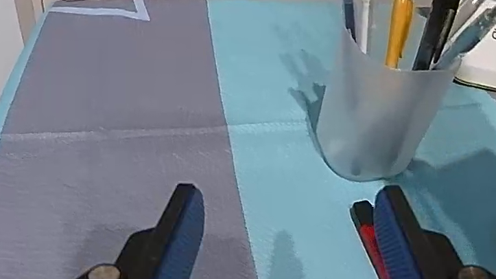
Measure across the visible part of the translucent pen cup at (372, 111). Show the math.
Physical size ≈ 7.0 cm
Opposite edges: (322, 98), (428, 126)
Size in the image = √((428 − 322)² + (126 − 98)²) = 110 px
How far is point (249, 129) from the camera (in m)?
0.30
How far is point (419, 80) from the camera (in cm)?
22.2
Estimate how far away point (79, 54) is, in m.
0.33
